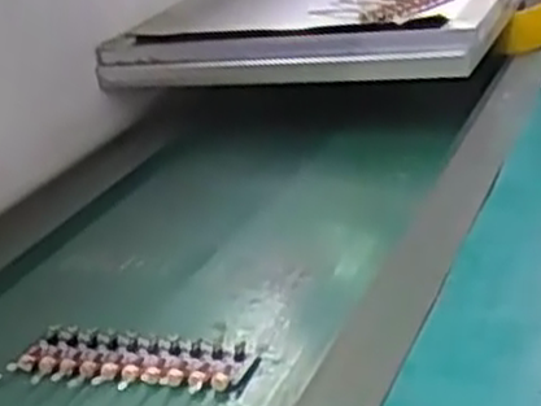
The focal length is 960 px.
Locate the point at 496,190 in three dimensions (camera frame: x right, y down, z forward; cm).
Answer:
(18.1, -1.0, 76.2)

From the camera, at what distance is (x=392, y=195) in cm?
95.8

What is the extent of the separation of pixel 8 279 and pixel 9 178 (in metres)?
0.311

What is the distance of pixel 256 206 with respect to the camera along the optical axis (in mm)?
994

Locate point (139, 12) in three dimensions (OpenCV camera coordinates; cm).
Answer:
(-16.5, -24.1, 122.9)

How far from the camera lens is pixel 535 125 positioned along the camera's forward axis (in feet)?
2.875

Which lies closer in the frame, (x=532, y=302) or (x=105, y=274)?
(x=532, y=302)

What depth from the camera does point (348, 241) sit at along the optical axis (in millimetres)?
1008

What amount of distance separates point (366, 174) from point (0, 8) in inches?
16.15

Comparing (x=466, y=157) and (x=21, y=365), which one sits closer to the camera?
(x=21, y=365)

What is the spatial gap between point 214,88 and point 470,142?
282 mm

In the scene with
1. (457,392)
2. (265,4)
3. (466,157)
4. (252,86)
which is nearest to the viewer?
(457,392)

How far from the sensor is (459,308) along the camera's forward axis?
2.016ft

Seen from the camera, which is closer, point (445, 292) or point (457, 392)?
point (457, 392)

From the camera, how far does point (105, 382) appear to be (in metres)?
0.605

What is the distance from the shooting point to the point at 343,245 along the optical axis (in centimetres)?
101.1

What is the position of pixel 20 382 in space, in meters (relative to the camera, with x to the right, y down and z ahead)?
(-0.161, 0.116, 0.621)

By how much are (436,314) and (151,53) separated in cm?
55.5

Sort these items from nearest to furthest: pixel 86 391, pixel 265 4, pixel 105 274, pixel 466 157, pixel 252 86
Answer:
pixel 86 391
pixel 105 274
pixel 466 157
pixel 252 86
pixel 265 4

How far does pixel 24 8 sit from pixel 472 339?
648mm

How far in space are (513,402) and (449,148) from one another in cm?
43.7

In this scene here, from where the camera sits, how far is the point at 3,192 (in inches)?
40.79

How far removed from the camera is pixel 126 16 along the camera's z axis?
1.235 meters
